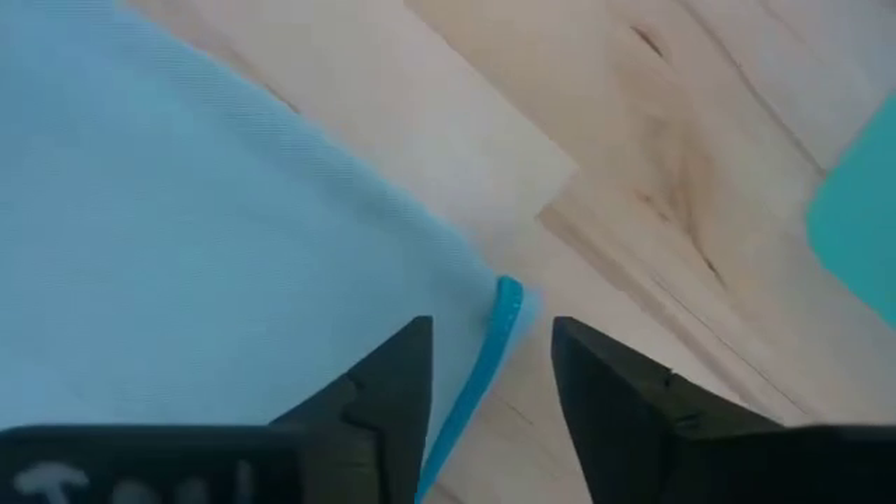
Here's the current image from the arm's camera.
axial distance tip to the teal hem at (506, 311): 2 centimeters
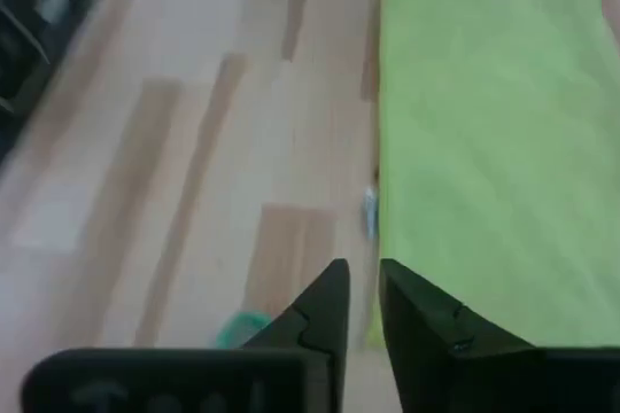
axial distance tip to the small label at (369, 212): 8 centimeters
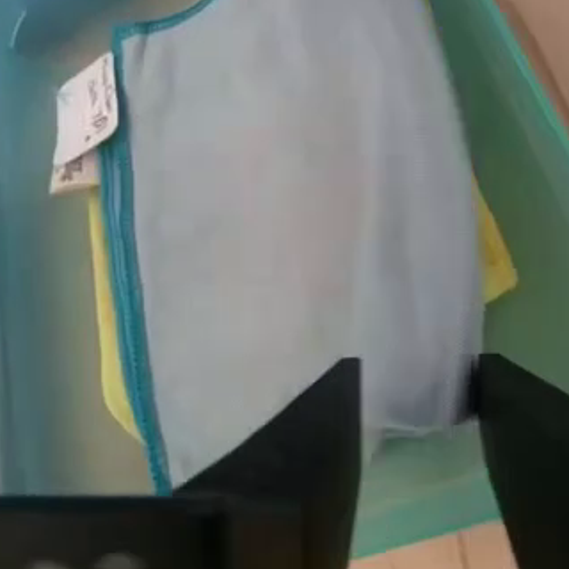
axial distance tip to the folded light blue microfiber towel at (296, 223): 7 centimeters
